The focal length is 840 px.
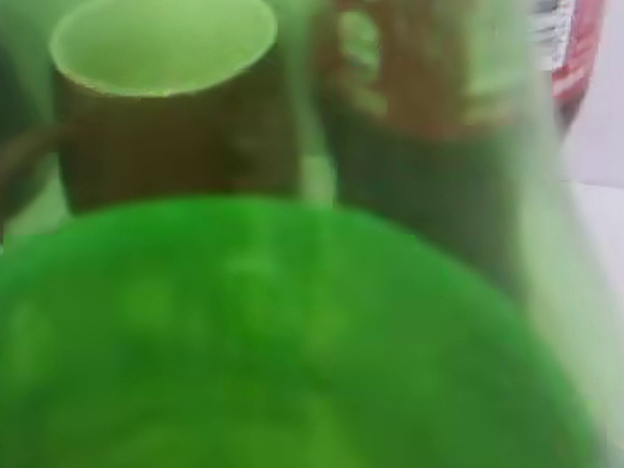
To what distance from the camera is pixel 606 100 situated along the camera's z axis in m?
0.330

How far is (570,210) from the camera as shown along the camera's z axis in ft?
1.137

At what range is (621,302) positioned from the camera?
1.017ft

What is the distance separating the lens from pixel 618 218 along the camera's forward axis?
0.341 m
